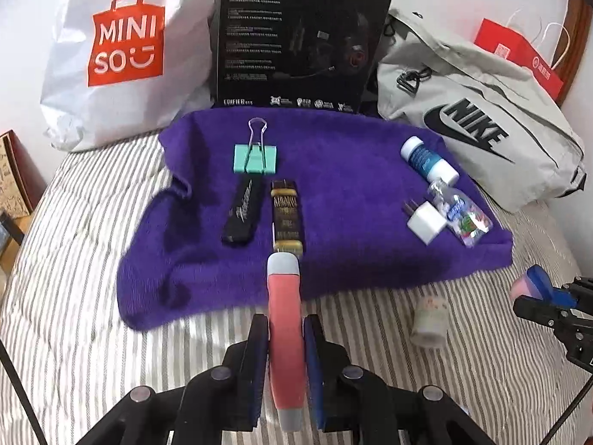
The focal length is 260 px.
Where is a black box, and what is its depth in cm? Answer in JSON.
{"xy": [302, 34], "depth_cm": 24.1}
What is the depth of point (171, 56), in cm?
19.8
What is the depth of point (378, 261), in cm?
17.3
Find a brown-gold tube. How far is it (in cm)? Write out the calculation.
Pixel: (285, 219)
Endpoints: (273, 220), (301, 218)
Apparent span = sqrt((301 - 273)^2 + (220 - 218)^2) = 28 px
True span ≈ 2.3 cm
Distance from the camera = focal length * true span / apparent span = 260 * 2.3 / 28 = 21.4 cm
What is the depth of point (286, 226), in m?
0.21
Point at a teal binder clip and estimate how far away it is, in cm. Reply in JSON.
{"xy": [255, 157], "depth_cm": 24.6}
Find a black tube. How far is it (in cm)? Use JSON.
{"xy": [244, 215], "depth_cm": 20.7}
